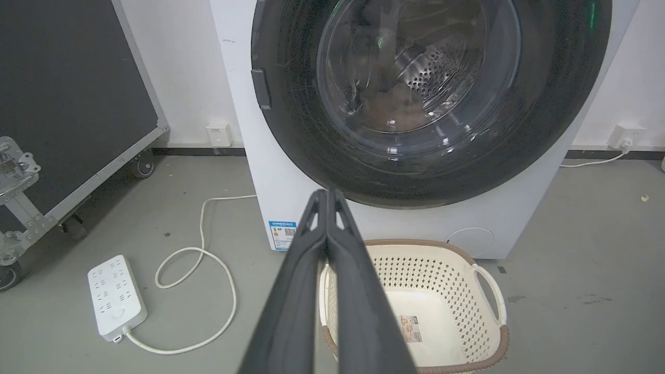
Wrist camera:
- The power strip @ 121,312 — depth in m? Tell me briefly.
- From where the picture was taken, the power strip @ 121,312 is about 0.571 m away.
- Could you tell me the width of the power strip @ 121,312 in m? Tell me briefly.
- Measured across, the power strip @ 121,312 comes to 0.105 m.
